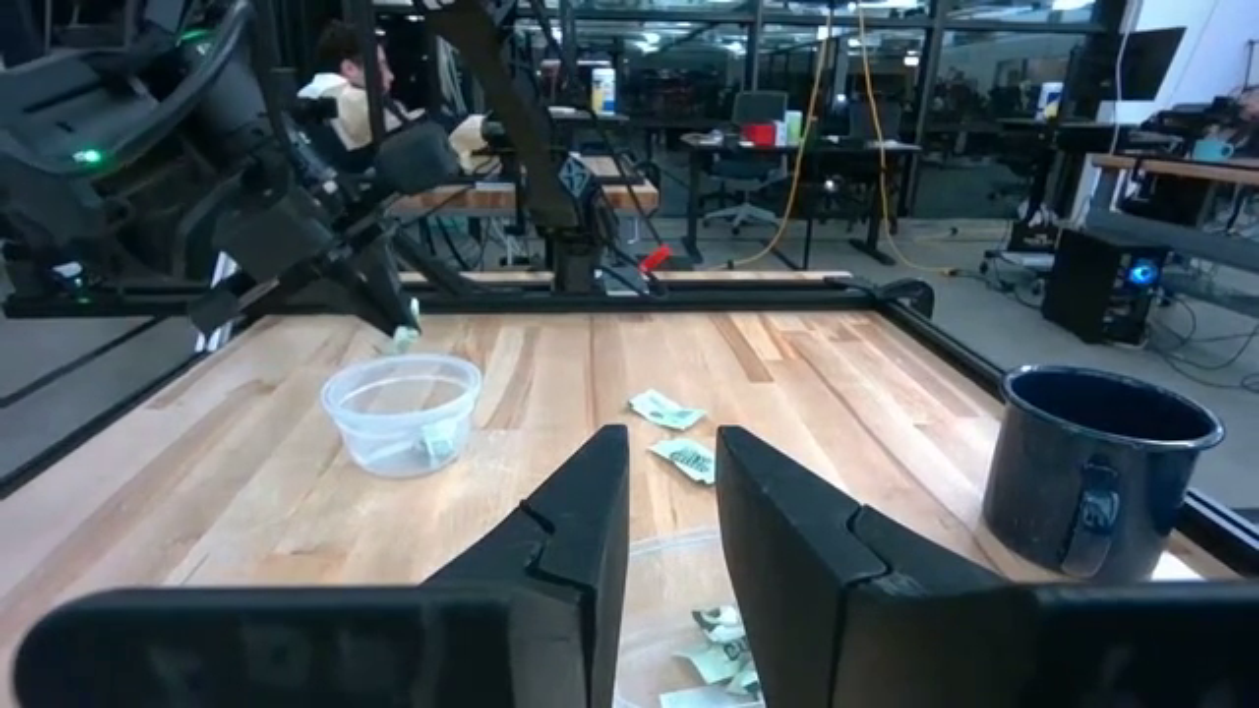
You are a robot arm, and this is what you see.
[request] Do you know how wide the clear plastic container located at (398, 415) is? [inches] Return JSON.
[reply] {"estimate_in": 3.4}
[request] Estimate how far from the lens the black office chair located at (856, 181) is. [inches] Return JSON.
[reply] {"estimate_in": 142.5}
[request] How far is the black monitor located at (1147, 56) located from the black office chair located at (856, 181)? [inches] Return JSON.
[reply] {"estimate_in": 62.5}
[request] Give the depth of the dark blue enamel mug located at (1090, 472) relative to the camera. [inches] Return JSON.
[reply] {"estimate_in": 12.7}
